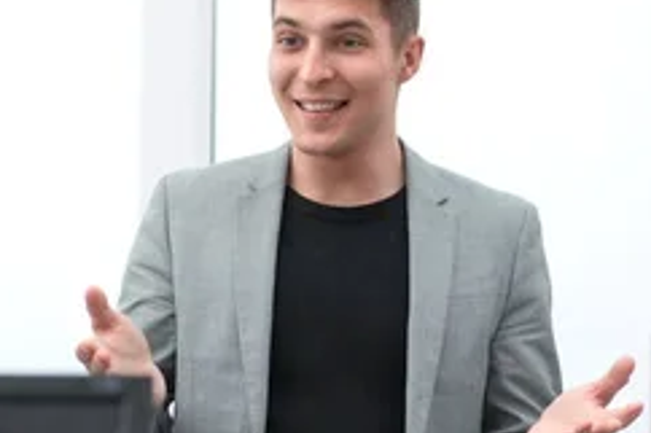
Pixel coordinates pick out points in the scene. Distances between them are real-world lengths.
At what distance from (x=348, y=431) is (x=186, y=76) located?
1.83 metres

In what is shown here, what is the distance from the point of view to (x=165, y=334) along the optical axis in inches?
97.3

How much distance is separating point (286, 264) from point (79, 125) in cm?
176

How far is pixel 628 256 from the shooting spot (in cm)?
346

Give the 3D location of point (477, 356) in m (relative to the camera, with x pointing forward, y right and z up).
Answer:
(2.44, 0.18, -0.16)

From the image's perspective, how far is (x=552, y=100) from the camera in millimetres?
3598

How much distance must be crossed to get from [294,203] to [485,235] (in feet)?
0.77

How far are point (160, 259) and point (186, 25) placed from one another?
1.66 metres

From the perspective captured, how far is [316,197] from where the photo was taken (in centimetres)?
251

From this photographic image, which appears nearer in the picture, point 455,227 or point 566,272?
point 455,227

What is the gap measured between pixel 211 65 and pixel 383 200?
168cm

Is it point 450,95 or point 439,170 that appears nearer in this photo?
point 439,170

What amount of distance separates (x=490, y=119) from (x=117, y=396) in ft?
7.62

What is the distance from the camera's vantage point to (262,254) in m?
2.45

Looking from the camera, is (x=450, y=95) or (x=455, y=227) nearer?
(x=455, y=227)

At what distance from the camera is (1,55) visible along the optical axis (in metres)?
4.16

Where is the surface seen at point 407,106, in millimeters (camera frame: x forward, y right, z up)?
(3820, 151, 202)

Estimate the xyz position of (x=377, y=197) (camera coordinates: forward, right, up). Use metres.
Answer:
(2.52, 0.06, 0.02)

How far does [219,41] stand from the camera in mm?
4141

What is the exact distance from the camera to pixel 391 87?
101 inches

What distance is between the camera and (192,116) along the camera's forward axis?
4.09 m
